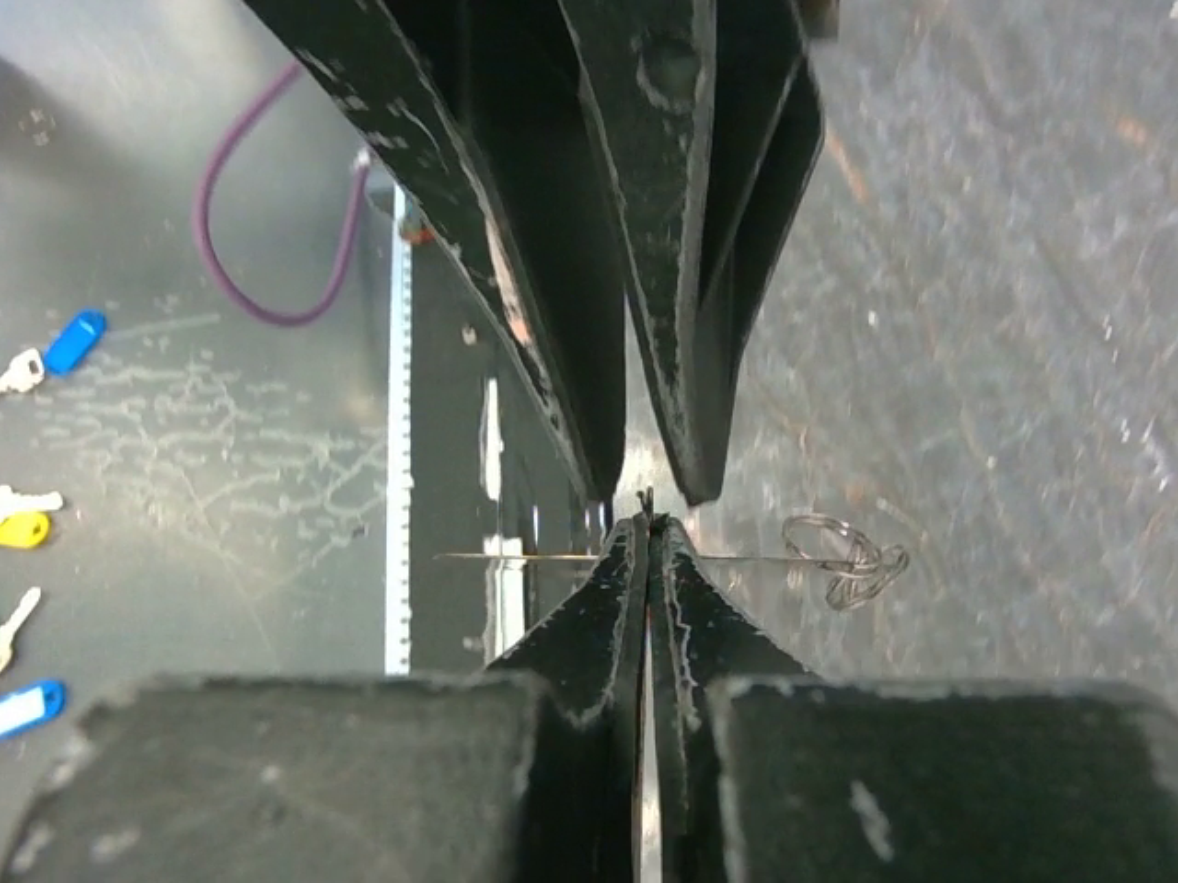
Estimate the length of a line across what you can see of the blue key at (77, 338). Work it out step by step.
Actual size ≈ 4.9 cm
Edge pixels: (48, 372), (100, 313)
Size in pixels = √((100 - 48)² + (372 - 313)²) = 79 px
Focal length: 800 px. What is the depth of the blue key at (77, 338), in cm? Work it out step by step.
Distance from the camera = focal length × actual size / size in pixels = 800 × 4.9 / 79 = 49.6 cm
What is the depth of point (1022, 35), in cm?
50.4
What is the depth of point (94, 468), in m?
0.488
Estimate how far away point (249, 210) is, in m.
0.527
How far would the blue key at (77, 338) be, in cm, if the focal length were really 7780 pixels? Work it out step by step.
Distance from the camera = focal length × actual size / size in pixels = 7780 × 4.9 / 79 = 482.6 cm
